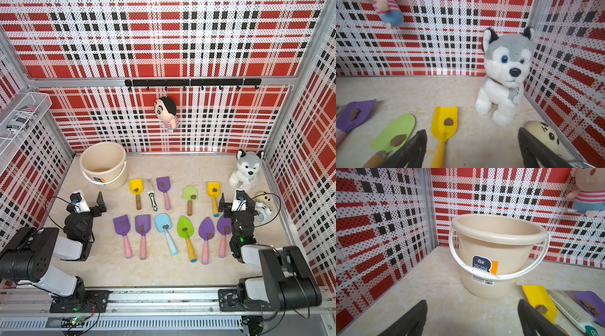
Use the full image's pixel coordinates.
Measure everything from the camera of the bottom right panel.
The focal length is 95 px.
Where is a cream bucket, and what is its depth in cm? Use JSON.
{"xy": [496, 255], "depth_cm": 16.8}
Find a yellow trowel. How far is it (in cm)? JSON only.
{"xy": [540, 298], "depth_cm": 26.2}
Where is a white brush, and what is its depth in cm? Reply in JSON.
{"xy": [569, 307], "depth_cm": 23.8}
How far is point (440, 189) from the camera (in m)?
0.432
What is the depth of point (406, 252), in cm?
37.7
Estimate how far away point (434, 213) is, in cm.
47.8
